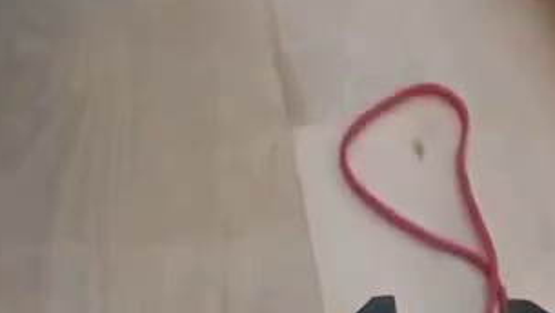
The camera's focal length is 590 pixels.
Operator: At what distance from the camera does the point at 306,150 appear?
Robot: The point at 306,150 sits about 18.4 centimeters away.
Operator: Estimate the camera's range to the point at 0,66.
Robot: Roughly 21.7 centimeters from the viewpoint.
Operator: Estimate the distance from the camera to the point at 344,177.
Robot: The point at 344,177 sits about 17.7 centimeters away.
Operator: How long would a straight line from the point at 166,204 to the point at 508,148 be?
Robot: I'd say 10.4 centimeters.
